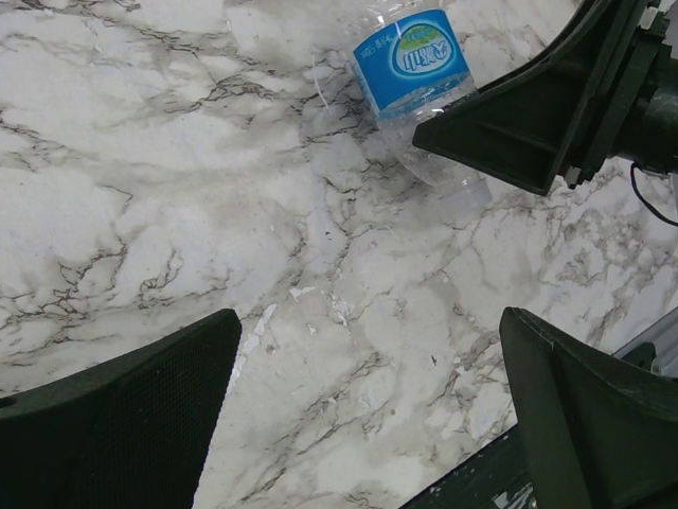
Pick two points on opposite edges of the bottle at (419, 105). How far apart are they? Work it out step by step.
Actual span: about 6.1 cm
Edges: (377, 122), (474, 84)
Span in the image = sqrt((474 - 377)^2 + (122 - 84)^2) = 104 px
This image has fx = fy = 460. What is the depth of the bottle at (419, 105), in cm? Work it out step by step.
Depth = focal length * actual span / span in the image = 460 * 6.1 / 104 = 27.0 cm
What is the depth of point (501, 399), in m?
0.41
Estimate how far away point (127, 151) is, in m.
0.24
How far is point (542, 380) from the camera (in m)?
0.11
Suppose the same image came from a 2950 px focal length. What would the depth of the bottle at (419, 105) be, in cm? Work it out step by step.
Depth = focal length * actual span / span in the image = 2950 * 6.1 / 104 = 173.0 cm
